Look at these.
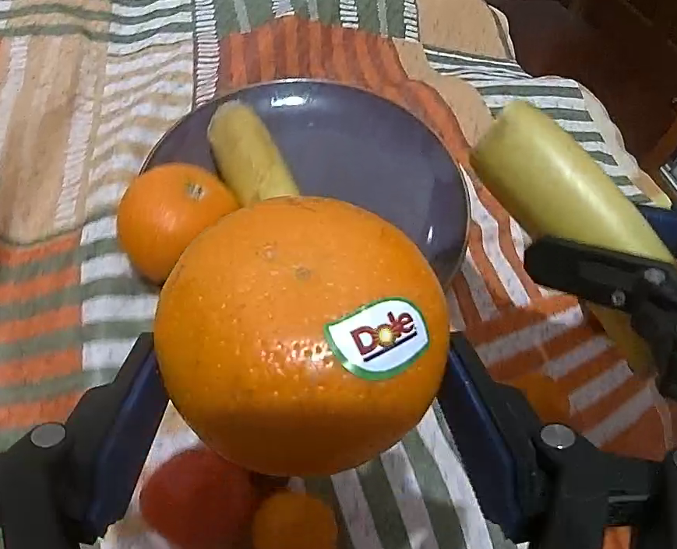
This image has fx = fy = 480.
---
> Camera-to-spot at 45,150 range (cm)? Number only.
27.1
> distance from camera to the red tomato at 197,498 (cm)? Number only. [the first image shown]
16.3
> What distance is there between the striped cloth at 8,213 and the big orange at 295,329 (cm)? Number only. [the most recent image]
24.9
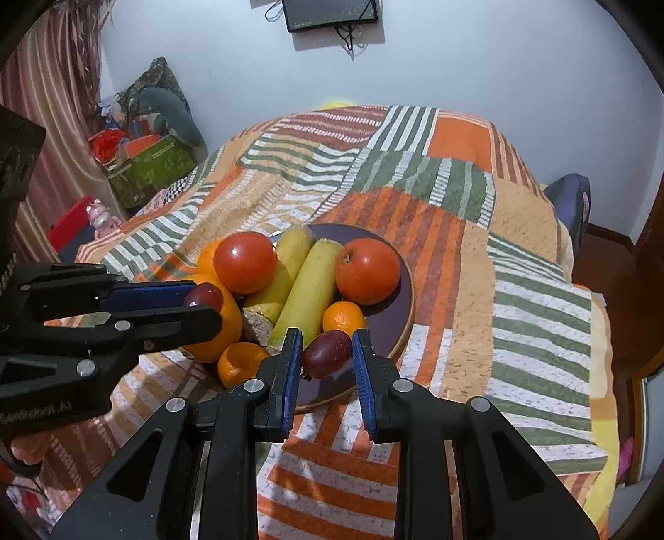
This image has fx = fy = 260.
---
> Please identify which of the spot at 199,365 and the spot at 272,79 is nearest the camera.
spot at 199,365
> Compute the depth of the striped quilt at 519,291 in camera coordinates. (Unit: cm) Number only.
17.9
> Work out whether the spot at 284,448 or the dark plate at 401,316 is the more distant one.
dark plate at 401,316
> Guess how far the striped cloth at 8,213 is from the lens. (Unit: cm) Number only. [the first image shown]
23.9
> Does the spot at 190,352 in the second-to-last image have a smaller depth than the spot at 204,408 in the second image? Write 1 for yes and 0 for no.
0
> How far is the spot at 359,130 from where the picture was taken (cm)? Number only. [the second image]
43.0
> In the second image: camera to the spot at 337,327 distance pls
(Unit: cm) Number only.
16.5
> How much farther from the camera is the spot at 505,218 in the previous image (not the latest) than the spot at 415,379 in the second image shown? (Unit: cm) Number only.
13.3
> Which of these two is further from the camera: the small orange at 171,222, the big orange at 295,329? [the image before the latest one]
small orange
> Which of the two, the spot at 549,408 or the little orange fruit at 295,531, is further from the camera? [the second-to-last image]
spot at 549,408
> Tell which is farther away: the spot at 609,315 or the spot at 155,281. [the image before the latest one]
spot at 155,281
